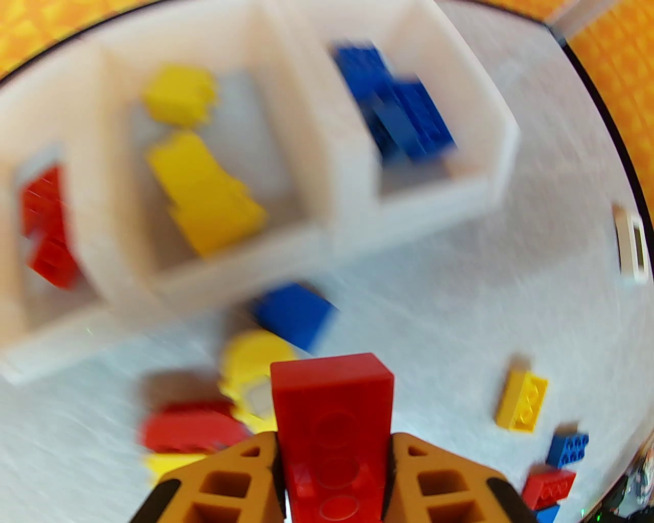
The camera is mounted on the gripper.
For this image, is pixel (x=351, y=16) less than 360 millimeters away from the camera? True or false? True
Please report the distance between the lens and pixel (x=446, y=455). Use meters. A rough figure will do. I'd estimate 0.07 meters.
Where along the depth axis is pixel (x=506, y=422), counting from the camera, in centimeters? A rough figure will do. The camera is 22 centimeters from pixel (x=506, y=422).
